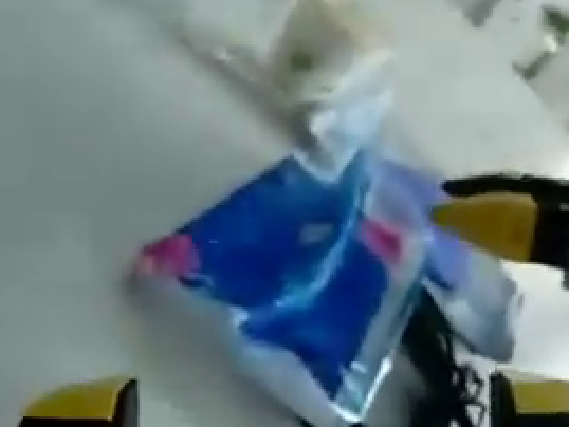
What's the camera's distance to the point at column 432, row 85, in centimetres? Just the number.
51.5

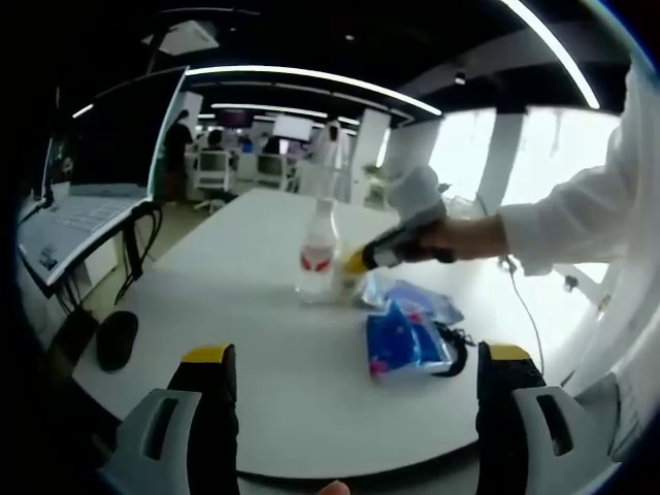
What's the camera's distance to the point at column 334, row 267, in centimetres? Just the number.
36.4

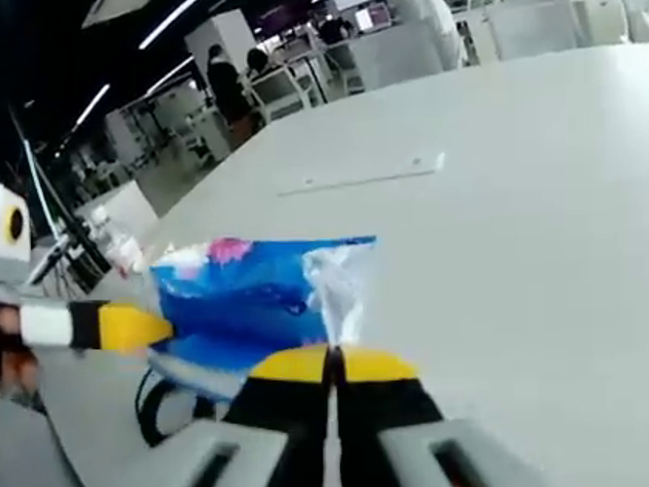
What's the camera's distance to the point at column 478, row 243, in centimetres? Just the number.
29.8

